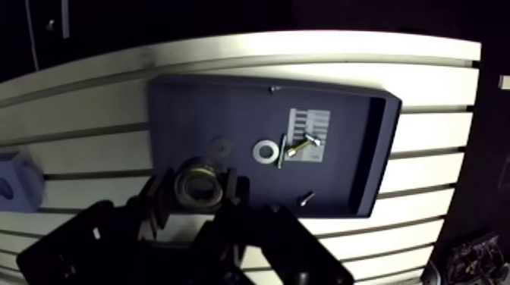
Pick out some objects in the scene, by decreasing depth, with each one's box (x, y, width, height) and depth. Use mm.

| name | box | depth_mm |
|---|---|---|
| blue plastic block | [0, 152, 45, 60] | 266 |
| silver metal washer | [253, 140, 26, 24] | 259 |
| dark blue tray | [148, 76, 253, 142] | 251 |

